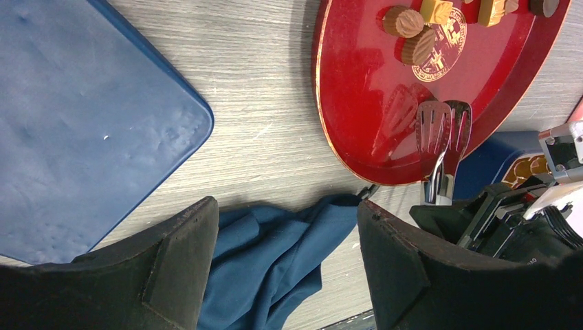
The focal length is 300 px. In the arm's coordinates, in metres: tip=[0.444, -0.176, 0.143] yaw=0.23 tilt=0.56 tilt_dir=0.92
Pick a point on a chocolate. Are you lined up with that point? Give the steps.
Chocolate: at (403, 22)
Spot straight below the gripper: (223, 121)
Offset right in the image: about 0.153 m
Offset up in the image: about 0.071 m
Image right, in the arm's axes = (cos(yaw), sin(yaw)) = (cos(0.23), sin(0.23)) = (0.974, 0.228)
Image up, in the arm's axes = (-sin(yaw), cos(yaw)) = (-0.228, 0.974)
Move = offset right * image right + offset up * image up = 0.153 * (0.974, 0.228) + 0.071 * (-0.228, 0.974) = (0.133, 0.104) m
New position = tip + move = (0.444, -0.176) + (0.133, 0.104) = (0.577, -0.072) m
Length of the move = sqrt(0.133^2 + 0.104^2) = 0.169 m
Lined up (within 0.02 m)? 0.169 >= 0.02, so no
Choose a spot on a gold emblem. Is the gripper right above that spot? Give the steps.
Gold emblem: at (438, 64)
Spot straight below the gripper: (223, 121)
Offset right in the image: about 0.224 m
Offset up in the image: about 0.028 m
Image right, in the arm's axes = (cos(yaw), sin(yaw)) = (cos(0.23), sin(0.23)) = (0.974, 0.228)
Image up, in the arm's axes = (-sin(yaw), cos(yaw)) = (-0.228, 0.974)
Move = offset right * image right + offset up * image up = 0.224 * (0.974, 0.228) + 0.028 * (-0.228, 0.974) = (0.212, 0.078) m
New position = tip + move = (0.444, -0.176) + (0.212, 0.078) = (0.656, -0.098) m
Length of the move = sqrt(0.212^2 + 0.078^2) = 0.226 m
Lined up (within 0.02 m)? 0.226 >= 0.02, so no
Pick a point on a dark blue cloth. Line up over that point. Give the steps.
Dark blue cloth: at (276, 242)
Spot straight below the gripper: (223, 121)
Offset right in the image: about 0.031 m
Offset up in the image: about -0.123 m
Image right, in the arm's axes = (cos(yaw), sin(yaw)) = (cos(0.23), sin(0.23)) = (0.974, 0.228)
Image up, in the arm's axes = (-sin(yaw), cos(yaw)) = (-0.228, 0.974)
Move = offset right * image right + offset up * image up = 0.031 * (0.974, 0.228) + (-0.123) * (-0.228, 0.974) = (0.058, -0.113) m
New position = tip + move = (0.444, -0.176) + (0.058, -0.113) = (0.502, -0.289) m
Length of the move = sqrt(0.058^2 + (-0.113)^2) = 0.127 m
Lined up already (within 0.02 m)? 0.127 >= 0.02, so no
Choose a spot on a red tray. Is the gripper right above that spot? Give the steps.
Red tray: at (480, 68)
Spot straight below the gripper: (223, 121)
Offset right in the image: about 0.299 m
Offset up in the image: about 0.017 m
Image right, in the arm's axes = (cos(yaw), sin(yaw)) = (cos(0.23), sin(0.23)) = (0.974, 0.228)
Image up, in the arm's axes = (-sin(yaw), cos(yaw)) = (-0.228, 0.974)
Move = offset right * image right + offset up * image up = 0.299 * (0.974, 0.228) + 0.017 * (-0.228, 0.974) = (0.287, 0.085) m
New position = tip + move = (0.444, -0.176) + (0.287, 0.085) = (0.731, -0.091) m
Length of the move = sqrt(0.287^2 + 0.085^2) = 0.299 m
Lined up (within 0.02 m)? 0.299 >= 0.02, so no
